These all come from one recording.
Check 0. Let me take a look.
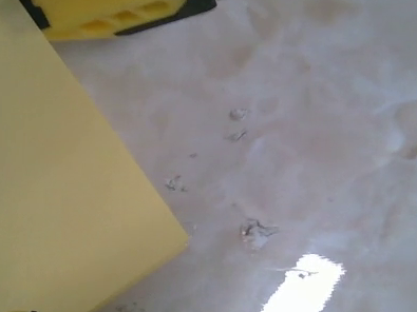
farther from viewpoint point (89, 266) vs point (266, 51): Point (266, 51).
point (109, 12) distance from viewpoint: 13.3 centimeters.
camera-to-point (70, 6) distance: 13.4 centimeters.
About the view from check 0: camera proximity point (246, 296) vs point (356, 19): Point (246, 296).
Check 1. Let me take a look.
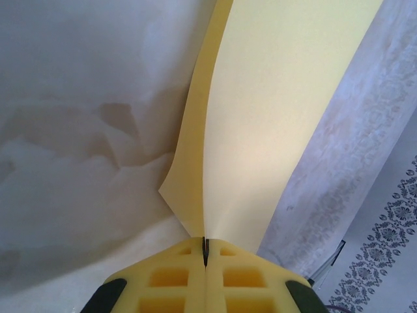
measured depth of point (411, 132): 55.6 centimeters.
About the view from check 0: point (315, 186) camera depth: 19.8 centimeters.
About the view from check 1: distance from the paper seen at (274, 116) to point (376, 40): 12.5 centimeters.
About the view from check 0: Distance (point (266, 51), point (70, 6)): 11.0 centimeters.
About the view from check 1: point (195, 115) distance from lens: 8.7 centimeters.
